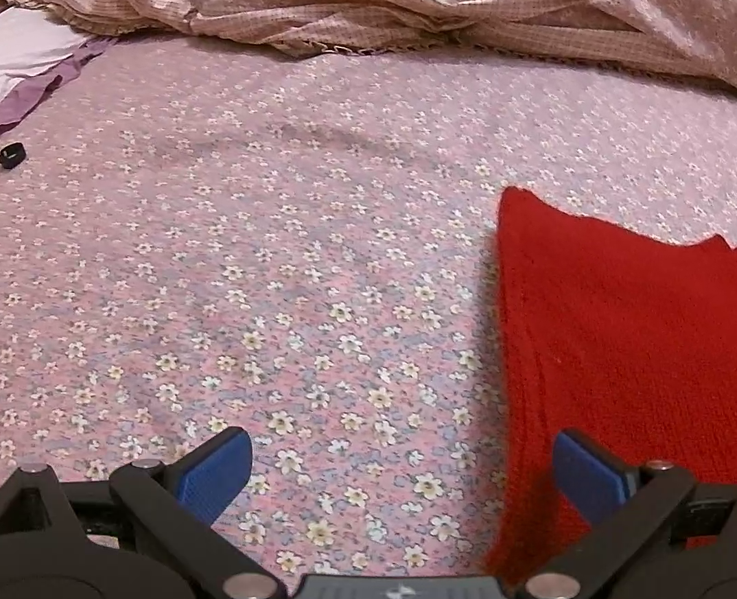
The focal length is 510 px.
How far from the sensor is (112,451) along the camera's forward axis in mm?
209

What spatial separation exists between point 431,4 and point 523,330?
1.341 ft

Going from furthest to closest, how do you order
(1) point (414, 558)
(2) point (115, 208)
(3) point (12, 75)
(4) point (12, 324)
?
(3) point (12, 75), (2) point (115, 208), (4) point (12, 324), (1) point (414, 558)

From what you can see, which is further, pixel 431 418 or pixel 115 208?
pixel 115 208

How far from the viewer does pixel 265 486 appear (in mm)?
203

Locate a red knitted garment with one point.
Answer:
(713, 365)

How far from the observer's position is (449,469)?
20.9 centimetres

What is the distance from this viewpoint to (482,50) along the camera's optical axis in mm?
540

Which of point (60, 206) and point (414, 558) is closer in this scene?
point (414, 558)

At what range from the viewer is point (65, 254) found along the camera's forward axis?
1.006 feet

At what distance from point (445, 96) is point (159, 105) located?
0.283 meters

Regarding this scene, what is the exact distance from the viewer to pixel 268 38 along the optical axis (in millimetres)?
527

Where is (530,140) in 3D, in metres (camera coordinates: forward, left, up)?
(0.405, -0.135, 0.136)

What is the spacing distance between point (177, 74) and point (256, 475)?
0.484 meters

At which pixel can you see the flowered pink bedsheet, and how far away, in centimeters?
(267, 296), 27.7 centimeters

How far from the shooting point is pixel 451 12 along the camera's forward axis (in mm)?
492

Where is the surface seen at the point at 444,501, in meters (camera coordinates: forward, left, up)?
(0.199, -0.031, -0.083)

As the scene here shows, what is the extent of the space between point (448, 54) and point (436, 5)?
64mm

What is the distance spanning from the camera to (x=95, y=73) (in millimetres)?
547
